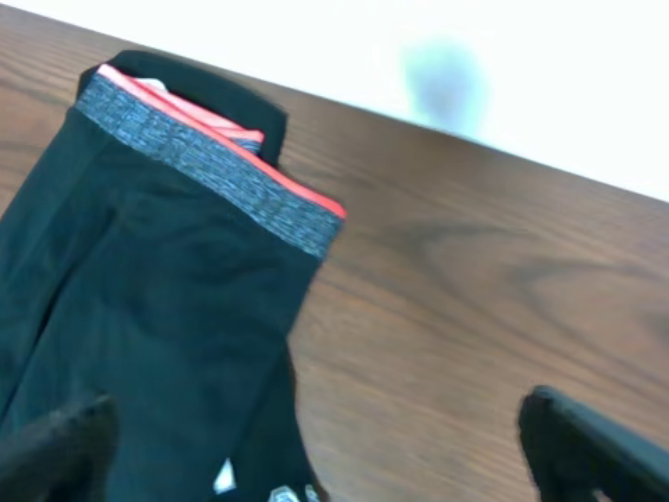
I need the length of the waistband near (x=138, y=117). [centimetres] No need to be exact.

Around 22 cm.

